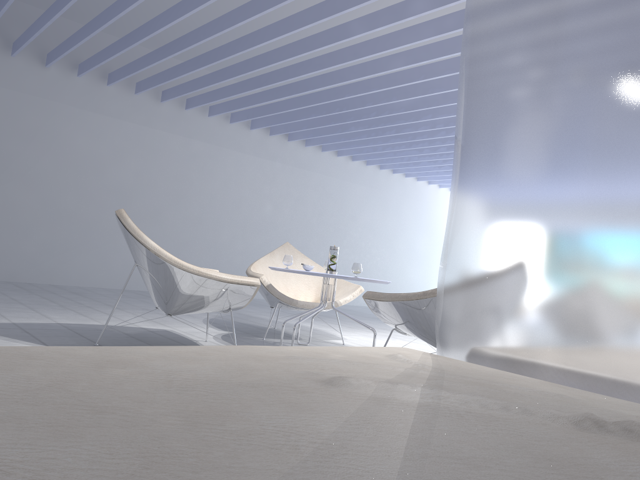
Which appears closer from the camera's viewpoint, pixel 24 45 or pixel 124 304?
pixel 124 304

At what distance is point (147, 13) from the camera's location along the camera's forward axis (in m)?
6.00

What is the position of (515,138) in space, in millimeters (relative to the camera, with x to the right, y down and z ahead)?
(481, -250, 1365)

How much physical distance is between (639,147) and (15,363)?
1.16 m

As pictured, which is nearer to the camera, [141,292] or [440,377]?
[440,377]

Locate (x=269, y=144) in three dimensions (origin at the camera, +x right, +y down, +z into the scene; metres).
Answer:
(-0.77, -1.45, 8.35)

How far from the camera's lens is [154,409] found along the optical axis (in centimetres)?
56

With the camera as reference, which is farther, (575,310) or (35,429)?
(575,310)

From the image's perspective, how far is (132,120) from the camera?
6978 mm

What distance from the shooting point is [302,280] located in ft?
15.3

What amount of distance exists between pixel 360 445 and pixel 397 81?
17.5ft

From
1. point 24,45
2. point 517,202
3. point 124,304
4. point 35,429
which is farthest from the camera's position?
point 24,45

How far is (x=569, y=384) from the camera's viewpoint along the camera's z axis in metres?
1.20

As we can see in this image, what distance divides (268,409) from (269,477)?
186 mm

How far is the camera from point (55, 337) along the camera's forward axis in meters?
3.09

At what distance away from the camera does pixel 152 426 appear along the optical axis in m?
0.50

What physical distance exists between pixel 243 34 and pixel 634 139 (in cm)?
574

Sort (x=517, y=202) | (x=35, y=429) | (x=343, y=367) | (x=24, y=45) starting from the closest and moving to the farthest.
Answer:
1. (x=35, y=429)
2. (x=343, y=367)
3. (x=517, y=202)
4. (x=24, y=45)

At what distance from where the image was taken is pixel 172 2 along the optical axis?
5.67m

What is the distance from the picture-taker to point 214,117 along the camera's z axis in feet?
25.3

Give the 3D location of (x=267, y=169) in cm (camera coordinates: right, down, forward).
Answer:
(-79, -106, 834)

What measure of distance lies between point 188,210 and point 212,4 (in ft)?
9.39

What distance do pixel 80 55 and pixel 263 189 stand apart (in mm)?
3013
